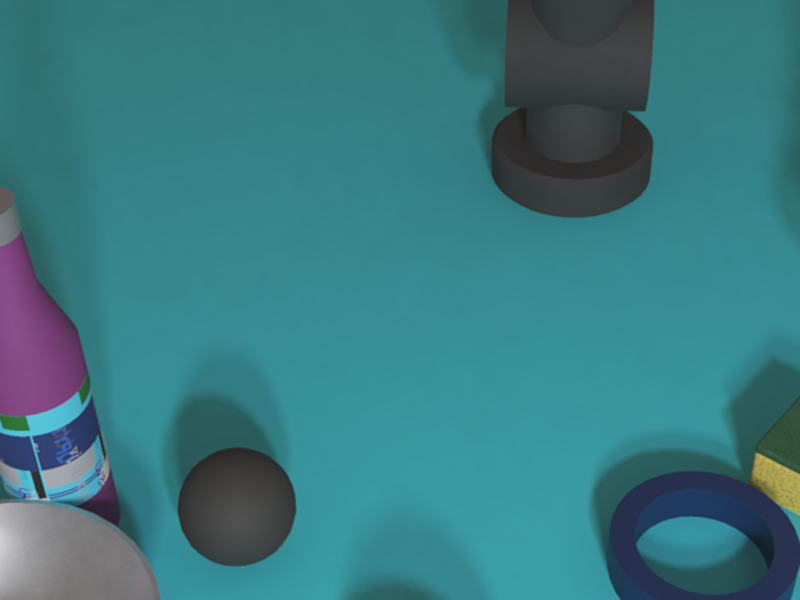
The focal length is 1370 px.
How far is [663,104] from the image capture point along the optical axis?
1.154 metres

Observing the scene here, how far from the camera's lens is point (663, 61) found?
1209 mm

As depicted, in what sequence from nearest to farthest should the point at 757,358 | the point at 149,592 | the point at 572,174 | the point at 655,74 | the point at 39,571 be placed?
the point at 149,592 < the point at 39,571 < the point at 757,358 < the point at 572,174 < the point at 655,74

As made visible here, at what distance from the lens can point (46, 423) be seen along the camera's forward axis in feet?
2.384

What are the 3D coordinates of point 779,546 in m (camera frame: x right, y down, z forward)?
(0.209, 0.135, 0.754)

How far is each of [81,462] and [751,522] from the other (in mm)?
379

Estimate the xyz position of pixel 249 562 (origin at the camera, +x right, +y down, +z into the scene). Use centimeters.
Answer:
(-8.4, 14.6, 76.2)

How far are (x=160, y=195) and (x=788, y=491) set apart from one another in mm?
534

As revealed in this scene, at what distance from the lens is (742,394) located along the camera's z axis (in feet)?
2.892

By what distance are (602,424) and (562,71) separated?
10.32 inches

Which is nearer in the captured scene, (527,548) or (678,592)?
(678,592)

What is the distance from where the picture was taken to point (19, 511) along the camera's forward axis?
2.494 feet

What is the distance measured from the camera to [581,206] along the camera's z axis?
40.27 inches

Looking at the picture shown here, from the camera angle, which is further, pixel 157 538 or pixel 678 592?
pixel 157 538

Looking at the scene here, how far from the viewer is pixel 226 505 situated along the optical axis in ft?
2.436

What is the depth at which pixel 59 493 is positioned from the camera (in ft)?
2.492

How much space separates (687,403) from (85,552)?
384 millimetres
